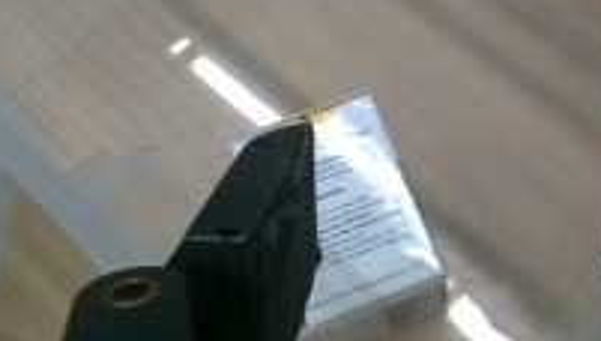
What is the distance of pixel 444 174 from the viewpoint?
235 millimetres

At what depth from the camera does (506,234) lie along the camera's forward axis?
22.2cm

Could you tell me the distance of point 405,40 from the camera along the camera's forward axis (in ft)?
0.86

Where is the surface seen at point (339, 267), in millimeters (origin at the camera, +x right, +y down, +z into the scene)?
(11, 26, 178)

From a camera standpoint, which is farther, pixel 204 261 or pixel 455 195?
pixel 455 195

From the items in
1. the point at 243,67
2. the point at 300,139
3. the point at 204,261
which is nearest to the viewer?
the point at 204,261

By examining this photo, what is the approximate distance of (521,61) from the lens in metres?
0.25

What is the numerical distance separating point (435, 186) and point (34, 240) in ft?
0.47

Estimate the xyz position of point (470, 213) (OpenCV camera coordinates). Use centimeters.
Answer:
(6.1, 1.6, 22.7)

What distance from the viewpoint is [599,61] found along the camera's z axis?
0.801 feet

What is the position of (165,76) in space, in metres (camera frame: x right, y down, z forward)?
(-0.052, -0.038, 0.271)

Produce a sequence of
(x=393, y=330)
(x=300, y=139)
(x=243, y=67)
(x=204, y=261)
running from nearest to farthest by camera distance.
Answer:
(x=204, y=261) < (x=300, y=139) < (x=393, y=330) < (x=243, y=67)

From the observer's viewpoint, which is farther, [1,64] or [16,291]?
[1,64]

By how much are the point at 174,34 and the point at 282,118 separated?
0.06 meters

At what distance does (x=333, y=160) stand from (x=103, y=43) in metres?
0.14

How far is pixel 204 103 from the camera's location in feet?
0.86

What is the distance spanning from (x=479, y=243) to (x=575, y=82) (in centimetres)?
7.8

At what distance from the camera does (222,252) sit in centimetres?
7.4

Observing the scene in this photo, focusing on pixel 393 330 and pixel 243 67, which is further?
pixel 243 67

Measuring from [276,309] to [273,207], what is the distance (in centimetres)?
1.2

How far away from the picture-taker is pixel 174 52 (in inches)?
10.84

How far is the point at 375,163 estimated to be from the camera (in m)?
0.19

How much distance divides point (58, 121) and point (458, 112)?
0.16m
